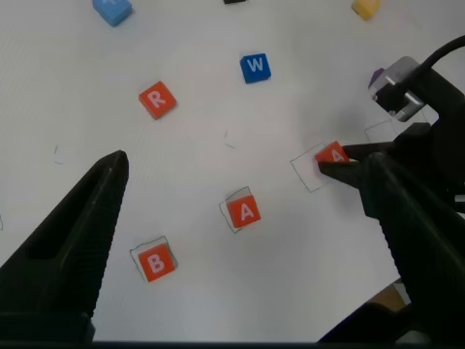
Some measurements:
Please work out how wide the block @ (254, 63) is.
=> 3.3 cm wide.
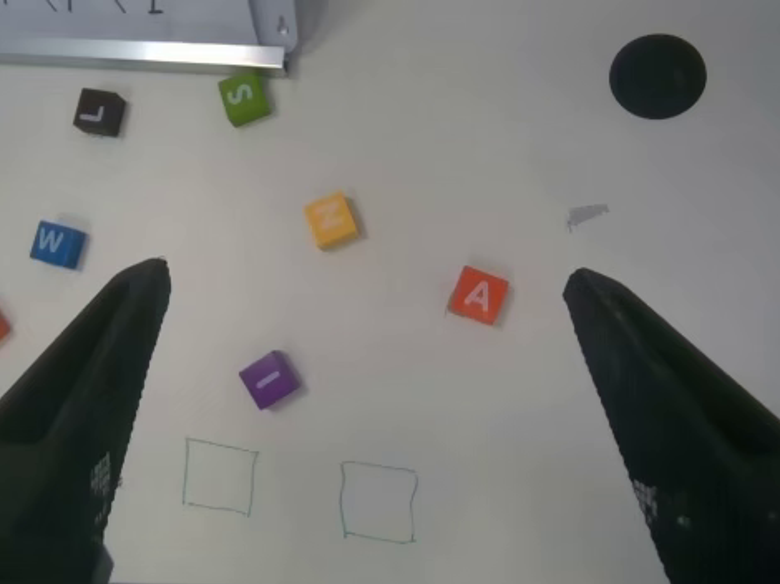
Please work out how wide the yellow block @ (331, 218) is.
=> 2.9 cm wide.
